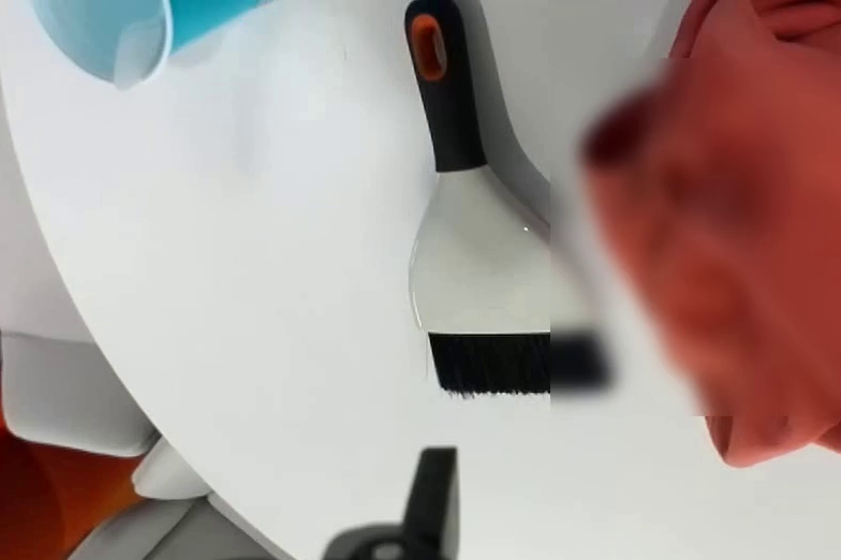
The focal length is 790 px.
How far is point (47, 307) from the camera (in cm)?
126.5
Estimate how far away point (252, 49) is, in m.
0.545
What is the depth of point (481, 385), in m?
0.654
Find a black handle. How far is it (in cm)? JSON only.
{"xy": [440, 46], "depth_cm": 48.4}
